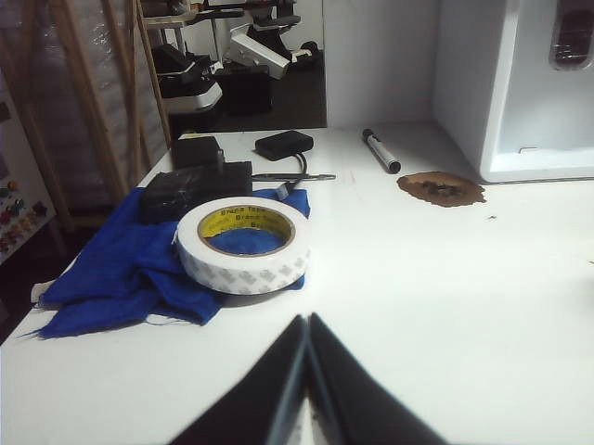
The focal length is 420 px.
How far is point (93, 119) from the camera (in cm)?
184.5
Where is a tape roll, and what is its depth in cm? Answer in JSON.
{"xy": [221, 271], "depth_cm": 32.3}
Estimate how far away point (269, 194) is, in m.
0.47
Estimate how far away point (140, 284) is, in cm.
35.5
